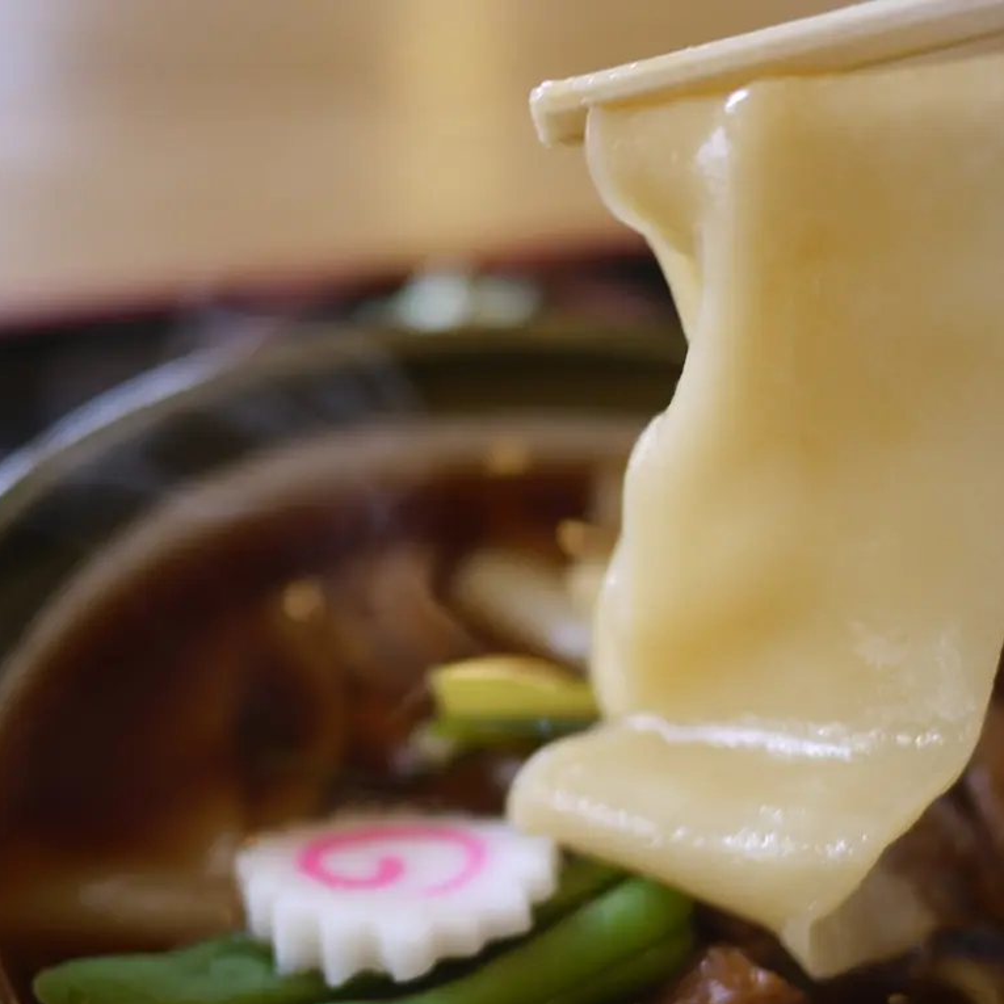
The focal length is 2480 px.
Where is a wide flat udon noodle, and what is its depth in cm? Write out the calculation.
Position in the image: (811, 484)
Opposite edges: (730, 907), (891, 74)
Size in pixels = √((891 - 730)² + (907 - 74)²) = 848 px
Real size ≈ 9.2 cm
Distance from the camera = focal length · real size / size in pixels = 2480 · 9.2 / 848 = 26.9 cm
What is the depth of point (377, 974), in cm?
27.3
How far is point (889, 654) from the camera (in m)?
0.274
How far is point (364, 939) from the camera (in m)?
0.272
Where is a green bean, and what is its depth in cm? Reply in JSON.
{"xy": [231, 979], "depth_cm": 27.0}
